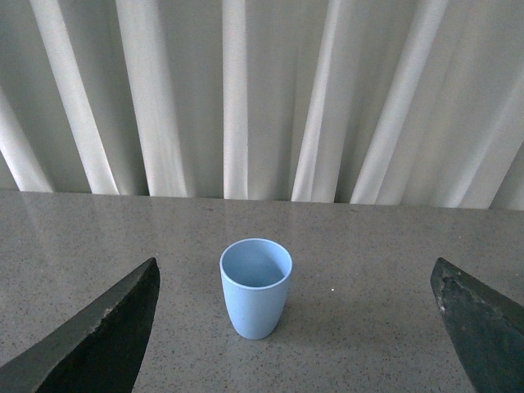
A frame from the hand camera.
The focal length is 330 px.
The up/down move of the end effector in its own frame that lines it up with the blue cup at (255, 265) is 20.4 centimeters down.
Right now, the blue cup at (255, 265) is 31.1 centimeters from the gripper tips.
